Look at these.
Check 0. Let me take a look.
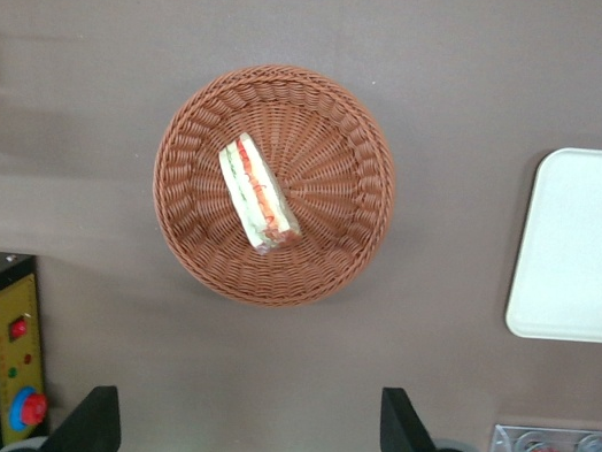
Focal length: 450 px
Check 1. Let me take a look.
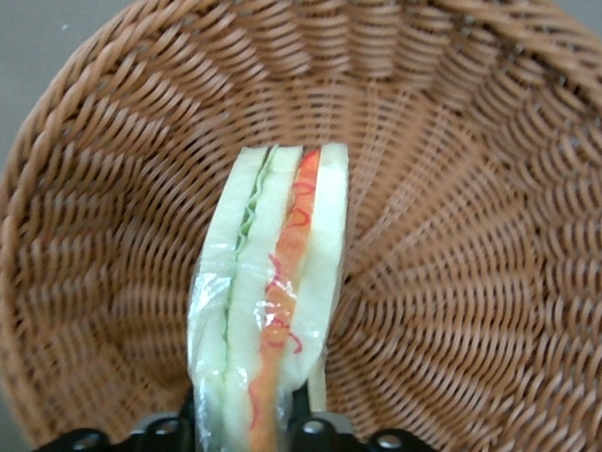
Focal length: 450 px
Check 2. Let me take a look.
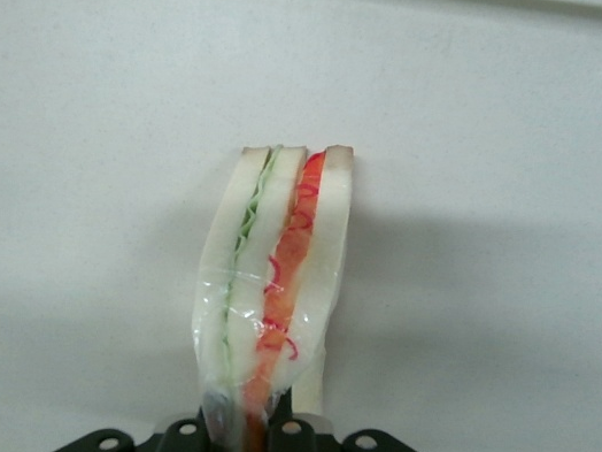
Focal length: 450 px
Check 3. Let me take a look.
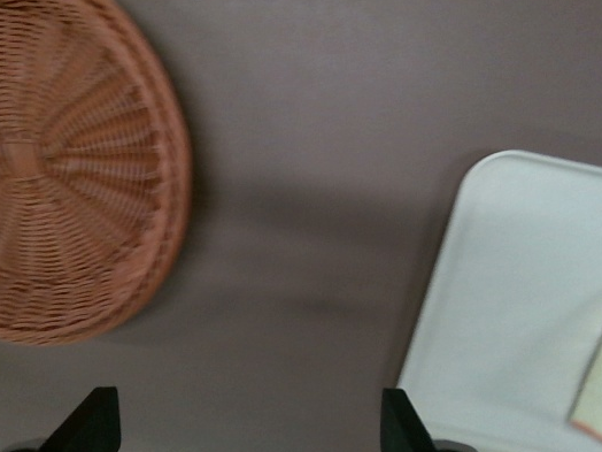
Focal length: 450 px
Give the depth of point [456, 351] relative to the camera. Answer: 14.8 inches
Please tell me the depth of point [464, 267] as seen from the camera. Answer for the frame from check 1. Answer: 8.7 inches
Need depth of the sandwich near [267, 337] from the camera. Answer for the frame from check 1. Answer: 5.4 inches
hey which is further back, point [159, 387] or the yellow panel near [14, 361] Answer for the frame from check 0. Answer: point [159, 387]
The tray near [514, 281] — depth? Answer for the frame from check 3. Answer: 14.1 inches
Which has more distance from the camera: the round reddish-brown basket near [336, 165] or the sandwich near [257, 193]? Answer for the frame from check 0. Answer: the round reddish-brown basket
